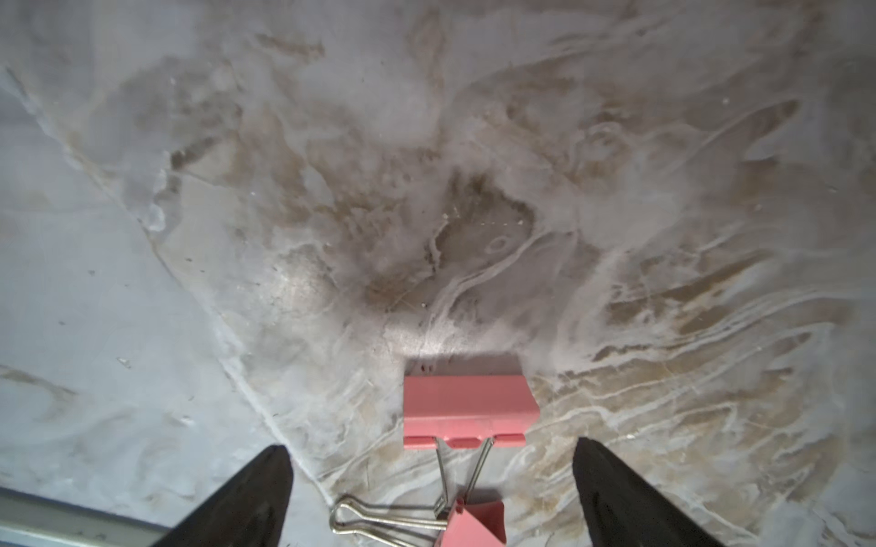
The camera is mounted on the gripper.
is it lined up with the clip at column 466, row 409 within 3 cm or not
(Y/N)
Y.
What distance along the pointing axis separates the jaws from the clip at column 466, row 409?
Still 2 cm.
